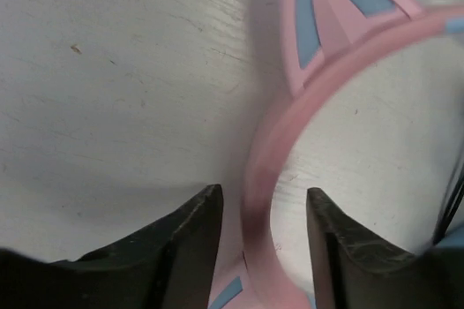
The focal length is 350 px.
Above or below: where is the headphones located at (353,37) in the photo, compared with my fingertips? Above
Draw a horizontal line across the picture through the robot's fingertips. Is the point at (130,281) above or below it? Below
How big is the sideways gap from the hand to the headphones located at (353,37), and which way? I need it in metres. Right by 0.033 metres
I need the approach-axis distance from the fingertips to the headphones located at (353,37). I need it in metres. ~0.032 metres
